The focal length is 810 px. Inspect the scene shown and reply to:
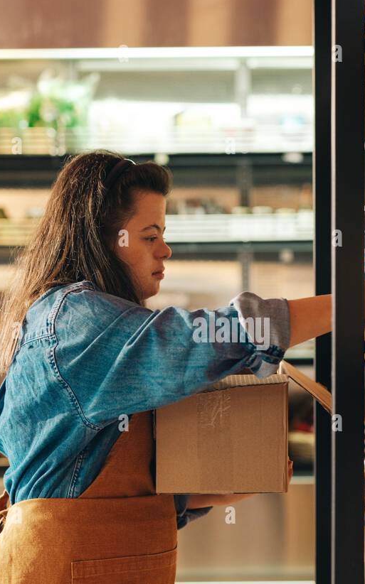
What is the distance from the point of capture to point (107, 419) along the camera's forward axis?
1540mm

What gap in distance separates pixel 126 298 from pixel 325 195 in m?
0.63

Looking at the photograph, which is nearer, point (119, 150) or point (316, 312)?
point (316, 312)

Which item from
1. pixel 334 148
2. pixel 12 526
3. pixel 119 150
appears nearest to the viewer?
pixel 334 148

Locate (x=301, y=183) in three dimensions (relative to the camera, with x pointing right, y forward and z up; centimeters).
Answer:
(52, 362, 48)

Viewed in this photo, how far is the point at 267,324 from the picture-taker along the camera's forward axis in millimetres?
1430

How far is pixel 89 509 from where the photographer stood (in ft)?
5.22

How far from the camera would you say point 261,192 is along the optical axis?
3.67 m

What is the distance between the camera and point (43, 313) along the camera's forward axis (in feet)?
5.31

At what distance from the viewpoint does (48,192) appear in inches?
142

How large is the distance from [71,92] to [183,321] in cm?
236

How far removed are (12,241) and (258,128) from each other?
115 centimetres

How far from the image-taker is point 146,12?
333cm

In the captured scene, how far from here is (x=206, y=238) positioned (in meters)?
3.47

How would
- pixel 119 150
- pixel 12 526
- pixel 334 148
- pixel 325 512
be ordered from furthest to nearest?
pixel 119 150 → pixel 325 512 → pixel 12 526 → pixel 334 148

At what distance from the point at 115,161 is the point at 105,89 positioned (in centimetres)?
208

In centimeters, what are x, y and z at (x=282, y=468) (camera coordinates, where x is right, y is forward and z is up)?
(19, 149, -33)

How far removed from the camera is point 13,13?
338cm

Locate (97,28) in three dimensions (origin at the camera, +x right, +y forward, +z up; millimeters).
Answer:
(-335, 3371, 1041)

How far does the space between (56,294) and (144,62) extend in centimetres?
230

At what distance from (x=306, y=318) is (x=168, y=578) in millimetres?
639

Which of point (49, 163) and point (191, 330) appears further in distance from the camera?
point (49, 163)

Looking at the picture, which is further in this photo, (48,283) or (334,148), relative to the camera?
(48,283)
